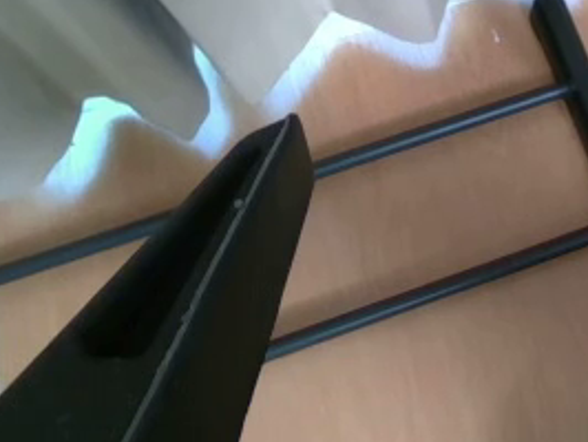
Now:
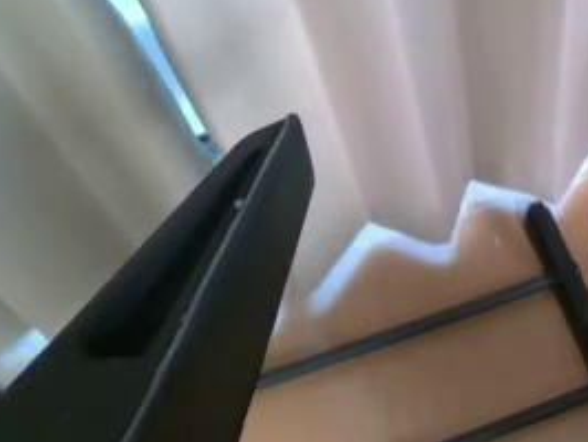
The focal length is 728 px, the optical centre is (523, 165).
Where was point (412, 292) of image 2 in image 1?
[389, 99]
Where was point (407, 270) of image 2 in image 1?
[383, 73]
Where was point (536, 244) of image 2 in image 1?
[545, 42]
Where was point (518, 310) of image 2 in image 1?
[521, 125]
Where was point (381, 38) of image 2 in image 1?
out of view
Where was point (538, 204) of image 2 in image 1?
out of view
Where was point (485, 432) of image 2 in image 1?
[478, 272]
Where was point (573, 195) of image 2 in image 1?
out of view
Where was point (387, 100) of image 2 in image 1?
out of view
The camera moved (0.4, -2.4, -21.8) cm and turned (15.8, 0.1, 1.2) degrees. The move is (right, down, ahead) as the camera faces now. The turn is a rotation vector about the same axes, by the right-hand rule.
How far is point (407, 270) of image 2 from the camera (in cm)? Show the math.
In image 1: (383, 73)
Lens distortion: small
Without the rotation = (383, 73) rotated by (-15.8, -0.1, -1.2) degrees = (381, 278)
Shift in x = 381 - 407 = -26 px
Pixels from centre = 381 - 523 = -142 px
Depth = (focal length × move right - pixels from centre × move ahead) / shift = (728 × 0.4 - (-142) × (-21.8)) / (-26) = (291.2 - 3095.6) / (-26) = -2804.4 / (-26) = 107.9 cm
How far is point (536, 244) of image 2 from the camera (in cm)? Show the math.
In image 1: (545, 42)
Lens distortion: small
Without the rotation = (545, 42) rotated by (-15.8, -0.1, -1.2) degrees = (543, 244)
Shift in x = 543 - 536 = 7 px, too small to triangulate
Depth by eye ≈ 107.0 cm
